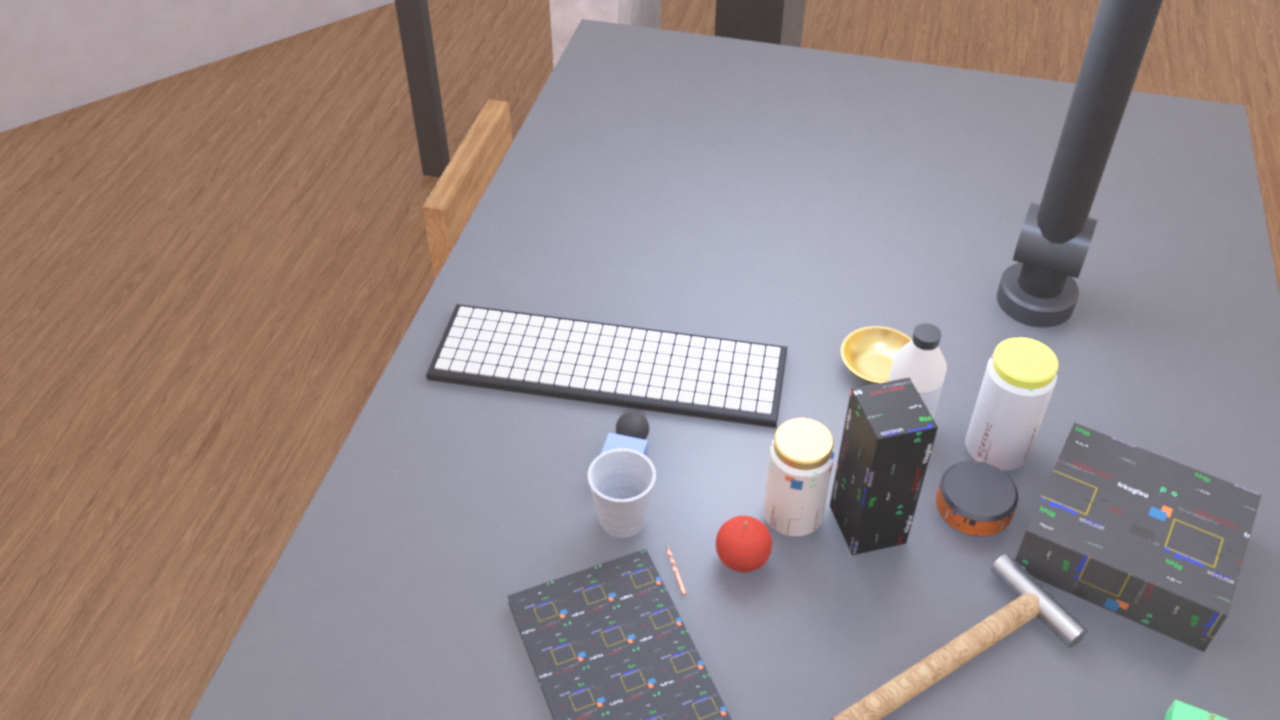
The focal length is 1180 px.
Which one is more distant from the lens: the keyboard located at (612, 365) or the box located at (1140, 536)?

keyboard

closer one? the point at (666, 404) / the point at (73, 672)

point at (666, 404)

nearer the camera? the can located at (976, 498) or the point at (893, 320)

can located at (976, 498)

In this picture, how far from the camera is the jar located at (1012, 403) in m? Digits only.

1.28

